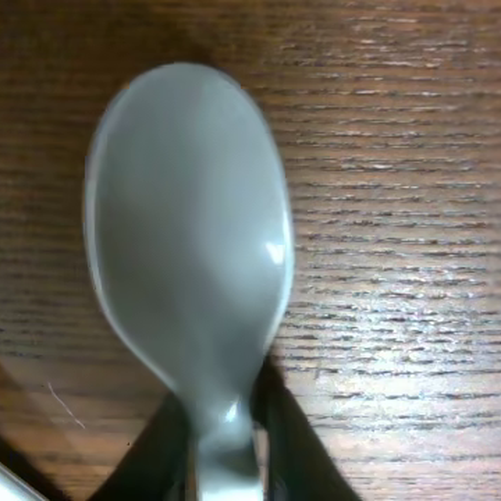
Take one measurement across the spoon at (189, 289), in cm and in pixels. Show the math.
True span ≈ 6.6 cm
Edges: (189, 64), (189, 416)
Span in pixels = 416 - 64 = 352 px
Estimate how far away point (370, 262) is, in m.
0.08
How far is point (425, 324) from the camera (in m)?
0.09
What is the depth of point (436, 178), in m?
0.08
